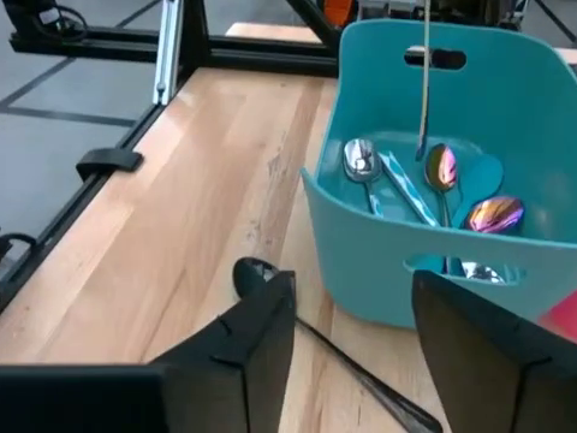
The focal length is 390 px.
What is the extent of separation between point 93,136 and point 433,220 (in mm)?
2129

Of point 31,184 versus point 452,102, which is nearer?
point 452,102

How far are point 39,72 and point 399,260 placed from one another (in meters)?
3.142

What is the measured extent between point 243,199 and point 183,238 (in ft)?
0.222

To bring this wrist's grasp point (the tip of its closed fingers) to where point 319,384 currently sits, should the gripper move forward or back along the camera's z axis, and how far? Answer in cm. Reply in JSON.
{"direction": "forward", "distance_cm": 13.5}

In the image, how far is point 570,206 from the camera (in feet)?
0.835

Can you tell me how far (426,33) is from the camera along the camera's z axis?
0.340 metres

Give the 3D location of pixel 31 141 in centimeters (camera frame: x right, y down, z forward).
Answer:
(-130.4, -38.3, 205.9)

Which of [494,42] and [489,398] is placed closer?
[489,398]

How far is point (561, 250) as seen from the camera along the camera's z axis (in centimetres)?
16.5

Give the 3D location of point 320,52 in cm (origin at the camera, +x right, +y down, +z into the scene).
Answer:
(4.7, -23.9, 56.2)

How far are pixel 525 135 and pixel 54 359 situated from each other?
40.3cm

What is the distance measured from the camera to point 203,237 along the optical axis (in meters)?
0.336

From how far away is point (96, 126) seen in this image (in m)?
2.153

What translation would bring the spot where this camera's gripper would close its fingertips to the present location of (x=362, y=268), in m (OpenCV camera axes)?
(0.023, 0.010, 0.107)

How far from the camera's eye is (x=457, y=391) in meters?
0.077

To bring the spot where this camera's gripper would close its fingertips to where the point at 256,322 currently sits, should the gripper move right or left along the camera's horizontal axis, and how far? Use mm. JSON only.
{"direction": "left", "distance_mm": 24}

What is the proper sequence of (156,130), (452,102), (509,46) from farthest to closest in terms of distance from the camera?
(156,130)
(452,102)
(509,46)

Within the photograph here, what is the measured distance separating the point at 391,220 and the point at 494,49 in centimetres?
26.0

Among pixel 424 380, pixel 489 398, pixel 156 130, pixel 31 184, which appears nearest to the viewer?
pixel 489 398

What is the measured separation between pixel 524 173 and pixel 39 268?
1.338 ft

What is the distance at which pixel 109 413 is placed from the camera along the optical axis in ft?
0.121

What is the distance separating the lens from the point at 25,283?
0.304 metres

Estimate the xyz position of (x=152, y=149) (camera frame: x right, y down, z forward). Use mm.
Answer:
(-146, -72, 428)

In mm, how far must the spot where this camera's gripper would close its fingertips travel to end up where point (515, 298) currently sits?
144

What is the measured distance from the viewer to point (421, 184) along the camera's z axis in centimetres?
37.4
